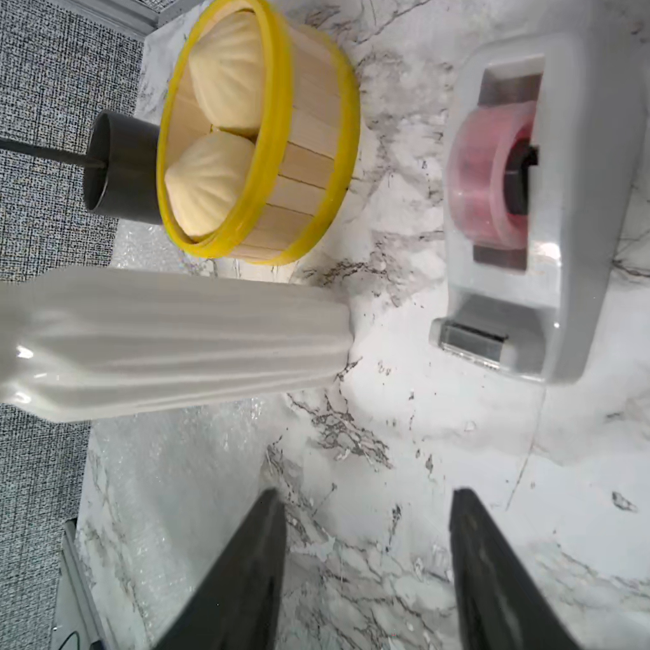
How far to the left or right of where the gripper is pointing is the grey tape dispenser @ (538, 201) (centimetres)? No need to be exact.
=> right by 6
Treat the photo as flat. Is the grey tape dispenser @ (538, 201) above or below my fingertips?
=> above
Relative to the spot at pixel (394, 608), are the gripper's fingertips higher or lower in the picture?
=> higher
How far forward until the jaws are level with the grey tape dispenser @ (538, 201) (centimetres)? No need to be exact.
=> 8
